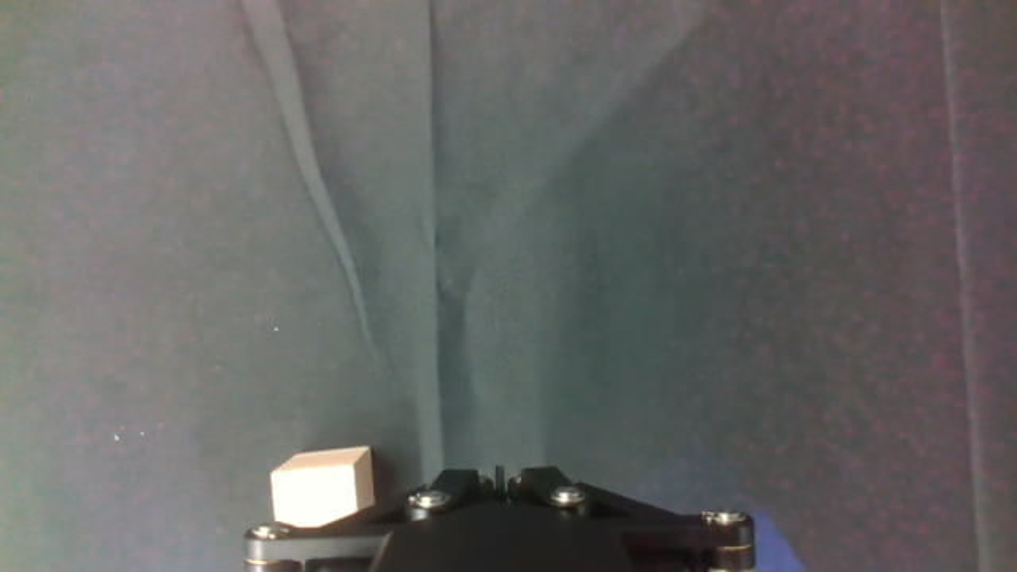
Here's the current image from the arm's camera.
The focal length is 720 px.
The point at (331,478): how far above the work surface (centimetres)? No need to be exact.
3 centimetres
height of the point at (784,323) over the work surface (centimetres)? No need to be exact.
0 centimetres
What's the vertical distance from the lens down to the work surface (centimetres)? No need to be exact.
28 centimetres
